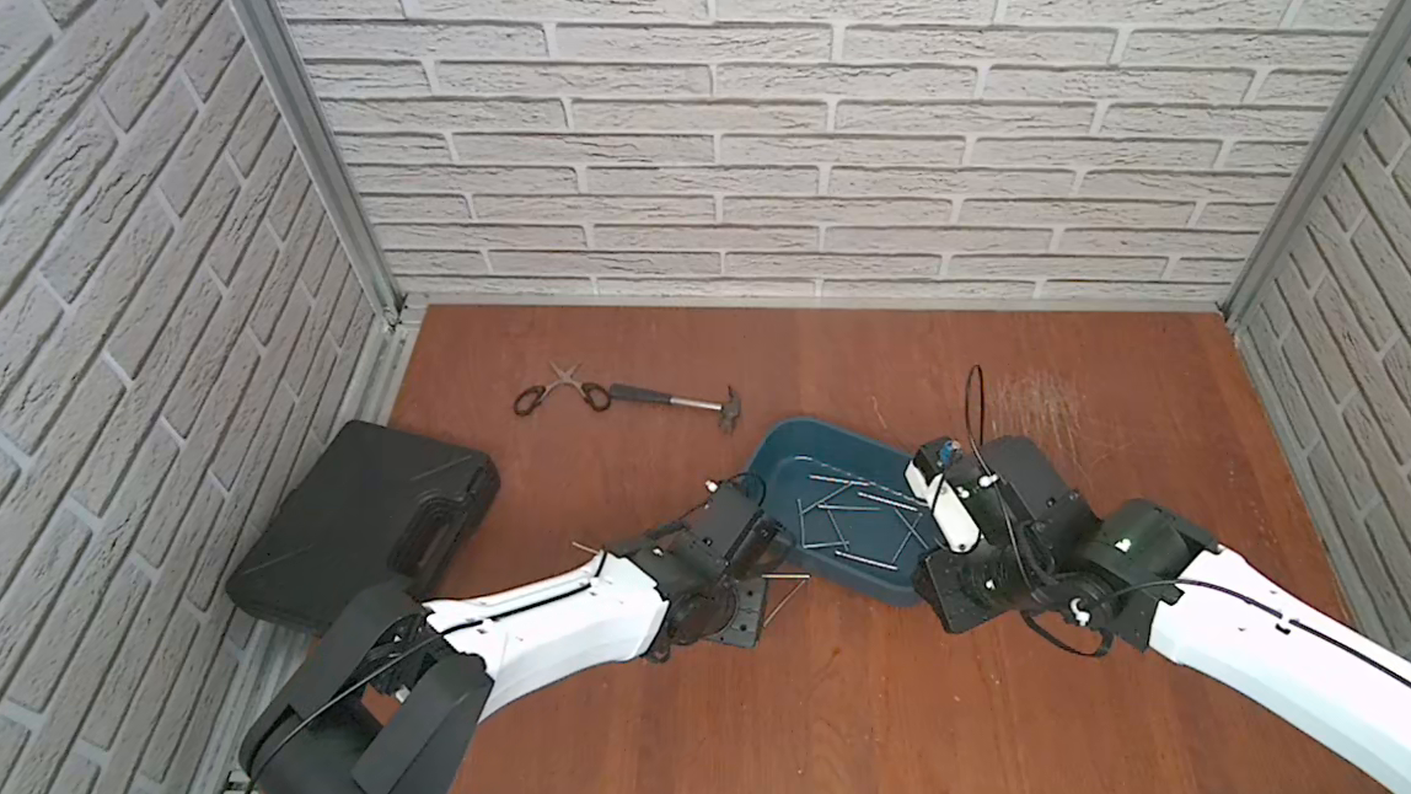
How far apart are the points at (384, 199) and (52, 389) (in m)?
0.52
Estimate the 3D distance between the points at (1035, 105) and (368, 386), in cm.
92.0
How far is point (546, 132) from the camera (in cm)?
107.0
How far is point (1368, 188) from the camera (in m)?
1.01
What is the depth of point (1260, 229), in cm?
116.9
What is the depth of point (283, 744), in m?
0.46
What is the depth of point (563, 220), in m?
1.17
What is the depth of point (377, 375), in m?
1.19
